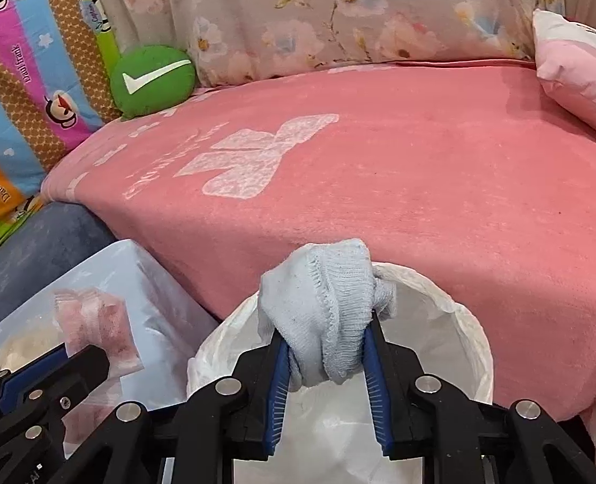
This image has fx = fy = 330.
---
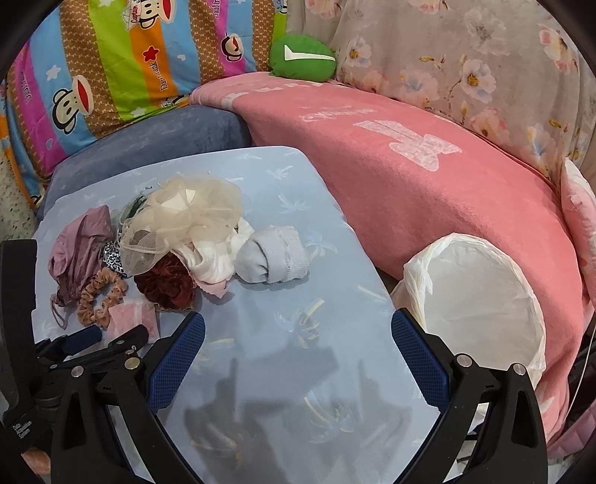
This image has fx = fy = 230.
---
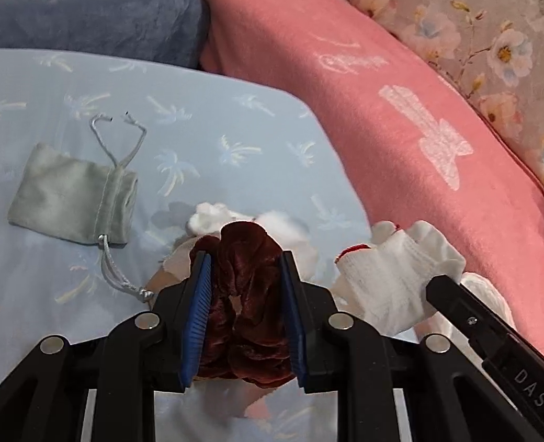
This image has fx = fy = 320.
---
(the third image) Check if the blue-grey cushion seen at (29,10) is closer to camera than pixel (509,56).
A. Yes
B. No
A. Yes
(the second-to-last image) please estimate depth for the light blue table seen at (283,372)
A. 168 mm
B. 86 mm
A. 168 mm
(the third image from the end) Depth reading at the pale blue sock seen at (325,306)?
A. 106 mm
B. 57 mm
A. 106 mm
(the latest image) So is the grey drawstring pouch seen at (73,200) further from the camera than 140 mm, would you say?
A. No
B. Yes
B. Yes
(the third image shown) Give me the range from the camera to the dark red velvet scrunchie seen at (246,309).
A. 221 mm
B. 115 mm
B. 115 mm
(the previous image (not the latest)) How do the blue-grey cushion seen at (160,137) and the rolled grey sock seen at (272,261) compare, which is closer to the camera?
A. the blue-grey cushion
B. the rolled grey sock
B. the rolled grey sock
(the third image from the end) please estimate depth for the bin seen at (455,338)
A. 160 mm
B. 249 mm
B. 249 mm
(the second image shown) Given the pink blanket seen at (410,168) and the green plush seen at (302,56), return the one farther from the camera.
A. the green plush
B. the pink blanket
A. the green plush
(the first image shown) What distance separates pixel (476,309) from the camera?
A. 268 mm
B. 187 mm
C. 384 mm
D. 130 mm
A. 268 mm
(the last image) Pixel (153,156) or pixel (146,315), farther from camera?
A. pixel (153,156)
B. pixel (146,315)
A. pixel (153,156)
